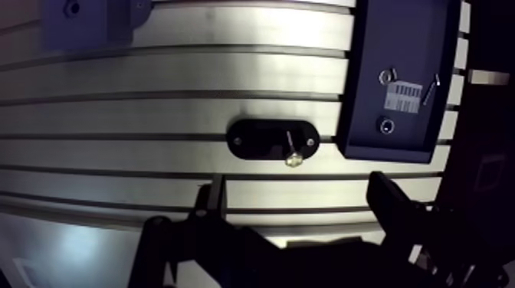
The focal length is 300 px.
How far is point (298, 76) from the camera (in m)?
0.309
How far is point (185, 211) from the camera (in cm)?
37.1
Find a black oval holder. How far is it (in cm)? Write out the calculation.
Position in the image: (256, 137)
Edge pixels: (226, 139), (319, 141)
Span in pixels = sqrt((319 - 226)**2 + (141 - 139)**2) = 93 px
Actual span ~ 10.5 cm
Distance from the camera = focal length * actual span / span in pixels = 300 * 10.5 / 93 = 33.9 cm
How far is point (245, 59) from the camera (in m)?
0.301
